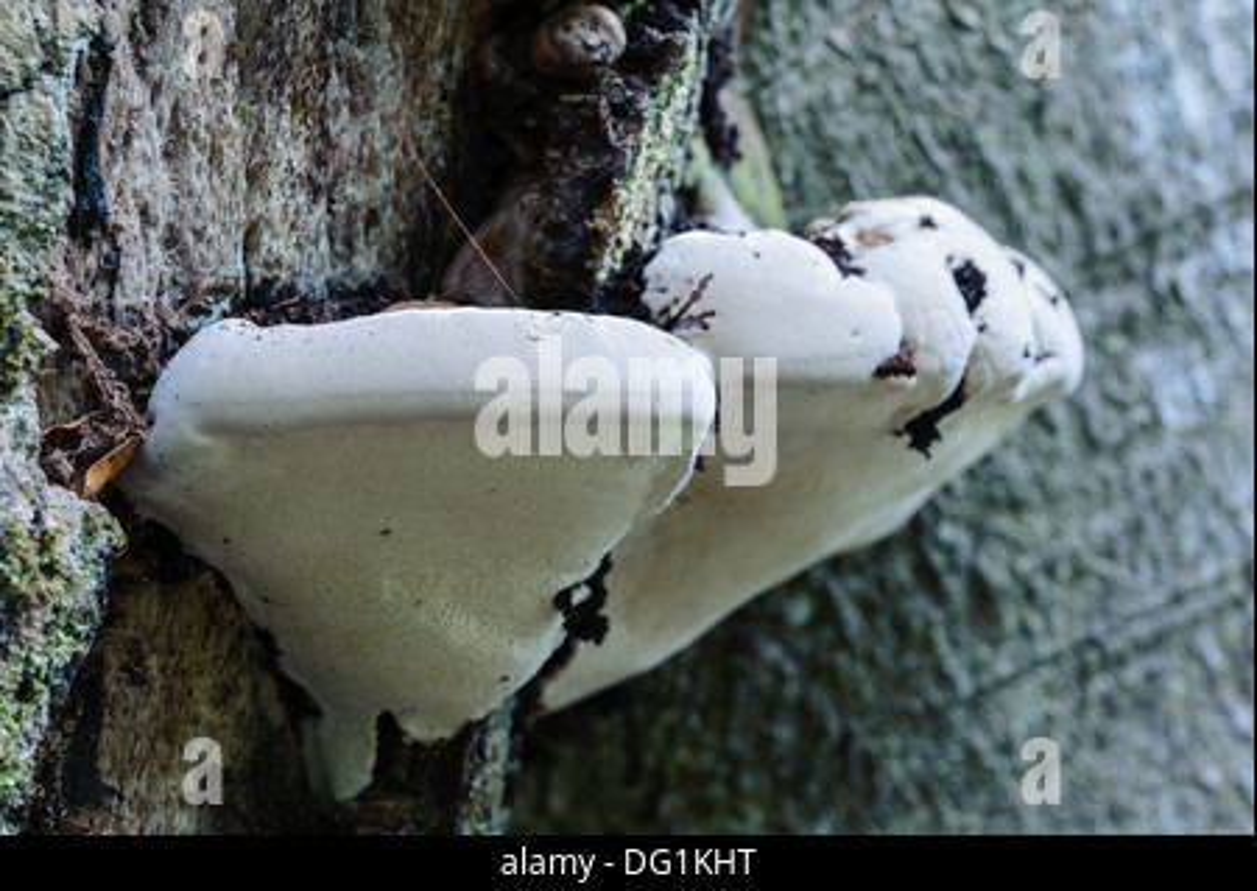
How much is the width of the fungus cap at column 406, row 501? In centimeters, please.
Roughly 11.5 centimeters.
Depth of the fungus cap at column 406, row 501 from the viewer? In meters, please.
Roughly 0.458 meters.
